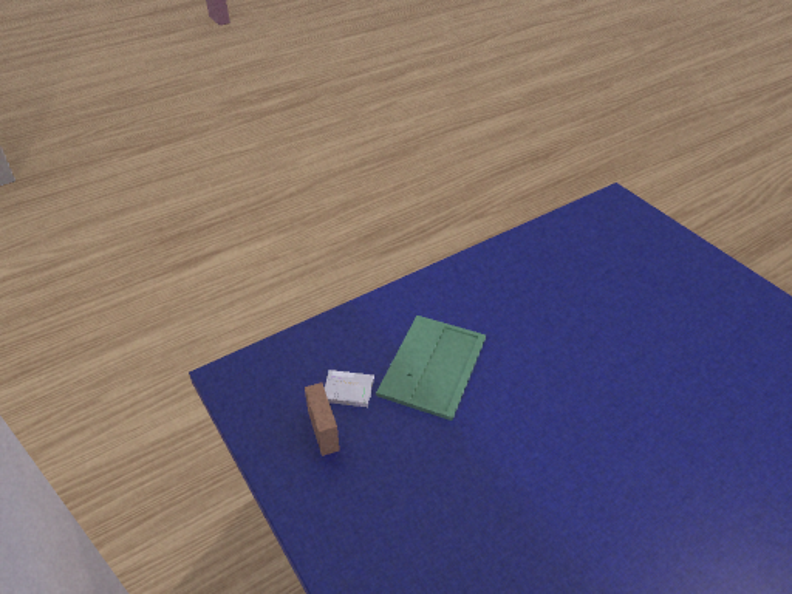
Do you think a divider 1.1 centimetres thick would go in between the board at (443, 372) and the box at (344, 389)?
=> No
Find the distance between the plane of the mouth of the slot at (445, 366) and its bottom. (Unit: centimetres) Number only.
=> 0.5
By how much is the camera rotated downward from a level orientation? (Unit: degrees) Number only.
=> 45
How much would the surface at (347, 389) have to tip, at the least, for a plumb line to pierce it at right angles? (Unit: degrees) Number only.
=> 0
